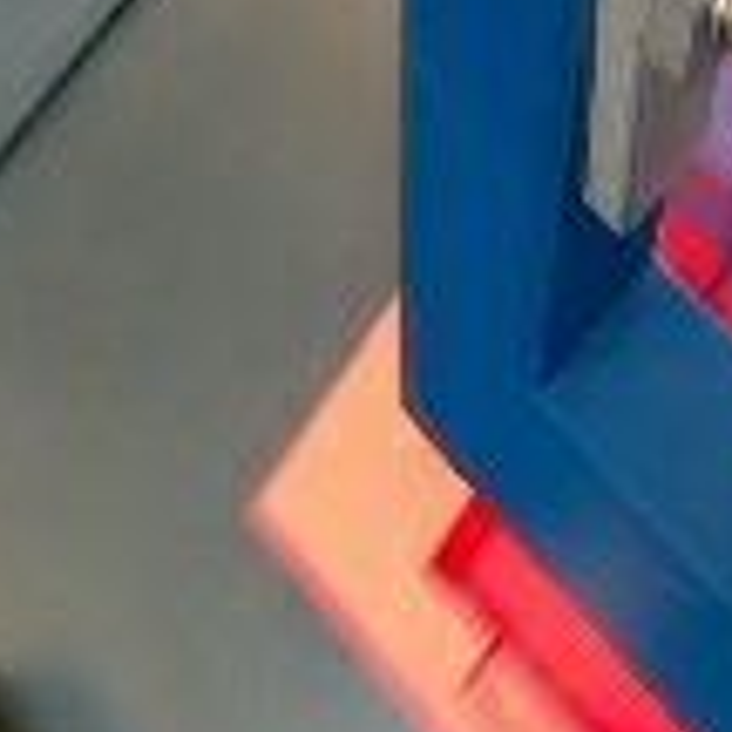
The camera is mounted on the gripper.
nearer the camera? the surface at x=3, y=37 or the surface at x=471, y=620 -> It's the surface at x=471, y=620.
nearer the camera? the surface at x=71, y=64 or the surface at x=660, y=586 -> It's the surface at x=660, y=586.
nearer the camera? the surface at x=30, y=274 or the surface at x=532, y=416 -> It's the surface at x=532, y=416.
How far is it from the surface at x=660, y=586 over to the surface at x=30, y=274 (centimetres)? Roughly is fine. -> Estimated: 43 centimeters.
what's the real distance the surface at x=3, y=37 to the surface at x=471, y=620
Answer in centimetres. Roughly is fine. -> Close to 33 centimeters.
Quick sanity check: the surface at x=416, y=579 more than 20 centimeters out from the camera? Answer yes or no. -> Yes
